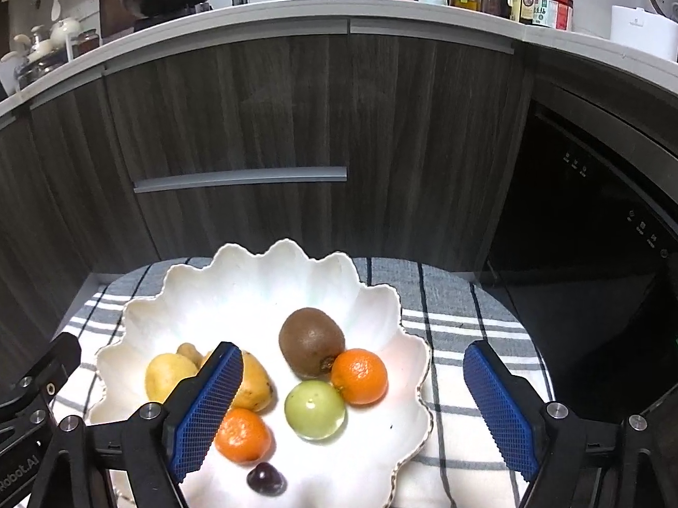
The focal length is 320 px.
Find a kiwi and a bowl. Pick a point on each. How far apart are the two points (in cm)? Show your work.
Kiwi: pixel (311, 341), depth ≈ 25.3 cm
Bowl: pixel (399, 366), depth ≈ 24.8 cm
Offset across the image ≈ 7.5 cm
Depth offset = 25.3 - 24.8 = 0.5 cm
Distance = √(offset across the image² + depth offset²) = √(7.5² + 0.5²) = 7.5 cm
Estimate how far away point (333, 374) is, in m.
0.24
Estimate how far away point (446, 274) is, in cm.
39.5
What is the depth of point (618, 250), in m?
0.36
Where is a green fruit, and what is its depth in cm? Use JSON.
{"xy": [315, 410], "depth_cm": 21.4}
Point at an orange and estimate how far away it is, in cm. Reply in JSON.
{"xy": [359, 375], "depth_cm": 23.3}
